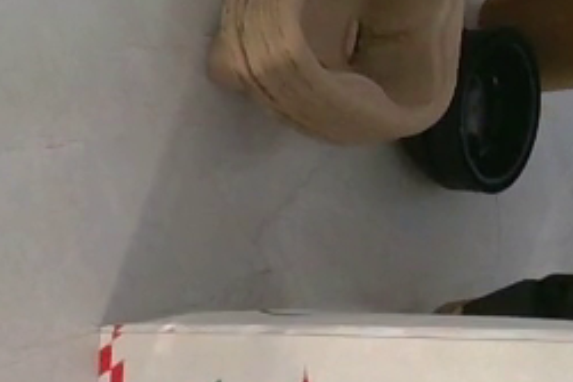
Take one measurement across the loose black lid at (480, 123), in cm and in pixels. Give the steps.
True span ≈ 9.4 cm
Endpoints: (446, 186), (526, 42)
Span in pixels = √((526 − 446)² + (186 − 42)²) = 165 px
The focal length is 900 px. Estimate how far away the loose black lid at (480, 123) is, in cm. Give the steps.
Distance = focal length × true span ÷ span in pixels = 900 × 9.4 ÷ 165 = 51.3 cm
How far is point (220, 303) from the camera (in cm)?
42.2
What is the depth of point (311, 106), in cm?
37.4
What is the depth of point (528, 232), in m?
0.562
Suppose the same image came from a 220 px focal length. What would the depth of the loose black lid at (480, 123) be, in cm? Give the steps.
Distance = focal length × true span ÷ span in pixels = 220 × 9.4 ÷ 165 = 12.5 cm
